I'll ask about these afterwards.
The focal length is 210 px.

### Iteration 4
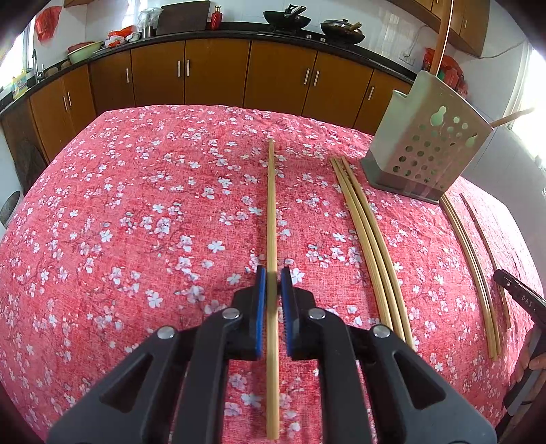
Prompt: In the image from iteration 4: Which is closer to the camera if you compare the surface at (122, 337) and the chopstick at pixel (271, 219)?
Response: the surface at (122, 337)


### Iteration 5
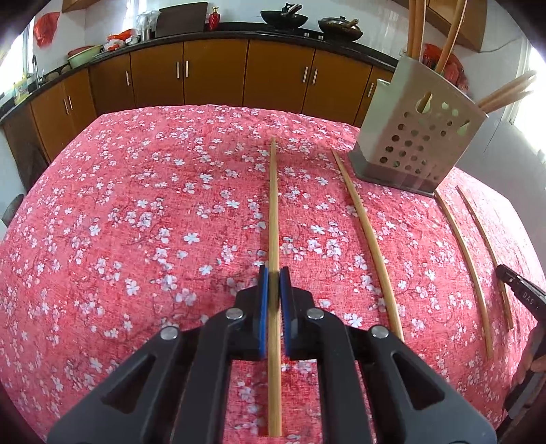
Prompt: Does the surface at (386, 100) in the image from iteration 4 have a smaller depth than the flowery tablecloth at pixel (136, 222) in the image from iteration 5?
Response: no

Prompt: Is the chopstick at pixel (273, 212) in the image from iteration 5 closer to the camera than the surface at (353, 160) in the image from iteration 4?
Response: yes

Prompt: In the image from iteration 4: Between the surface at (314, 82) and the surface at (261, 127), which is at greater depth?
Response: the surface at (314, 82)

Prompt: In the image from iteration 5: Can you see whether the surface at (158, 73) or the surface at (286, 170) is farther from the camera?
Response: the surface at (158, 73)

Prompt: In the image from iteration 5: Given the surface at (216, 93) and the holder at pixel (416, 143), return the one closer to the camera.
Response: the holder at pixel (416, 143)

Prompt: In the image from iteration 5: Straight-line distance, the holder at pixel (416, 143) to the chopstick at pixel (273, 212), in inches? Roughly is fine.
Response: 7 in

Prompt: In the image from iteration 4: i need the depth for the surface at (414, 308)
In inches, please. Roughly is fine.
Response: 5 in

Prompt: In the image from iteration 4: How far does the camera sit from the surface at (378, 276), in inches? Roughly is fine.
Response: 6 in

